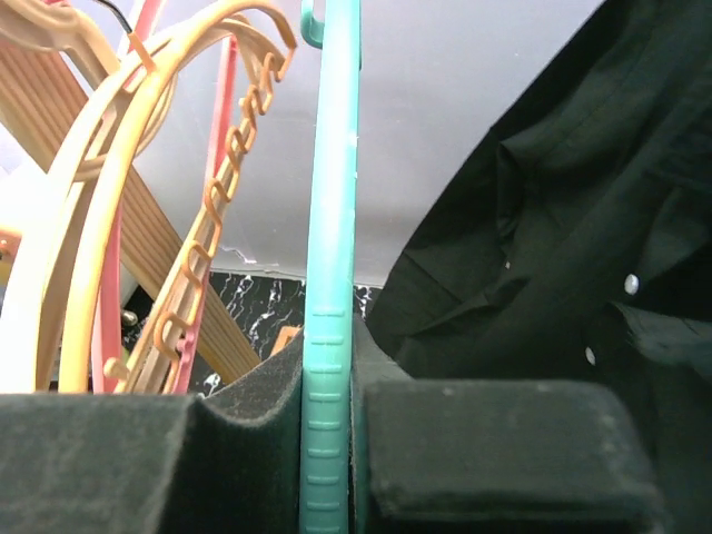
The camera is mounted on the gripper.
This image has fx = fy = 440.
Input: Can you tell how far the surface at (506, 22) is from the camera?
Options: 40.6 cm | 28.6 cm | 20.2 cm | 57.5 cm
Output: 40.6 cm
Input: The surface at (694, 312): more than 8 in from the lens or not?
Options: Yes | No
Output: Yes
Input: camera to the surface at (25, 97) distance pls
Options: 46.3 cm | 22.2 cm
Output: 22.2 cm
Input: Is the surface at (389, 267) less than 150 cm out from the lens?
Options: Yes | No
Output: Yes
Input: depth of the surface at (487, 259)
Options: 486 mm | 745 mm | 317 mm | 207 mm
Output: 486 mm
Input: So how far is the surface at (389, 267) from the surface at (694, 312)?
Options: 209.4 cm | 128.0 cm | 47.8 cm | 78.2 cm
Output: 47.8 cm
